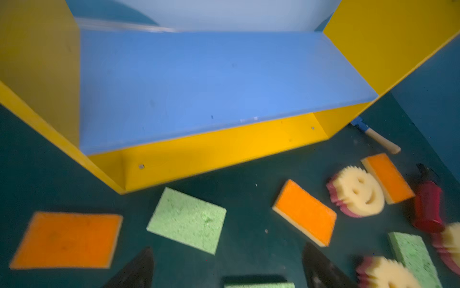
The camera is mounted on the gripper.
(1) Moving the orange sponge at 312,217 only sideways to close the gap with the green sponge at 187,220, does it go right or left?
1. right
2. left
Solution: 2.
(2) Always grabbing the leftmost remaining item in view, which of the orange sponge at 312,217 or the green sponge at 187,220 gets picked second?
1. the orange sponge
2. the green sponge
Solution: 1.
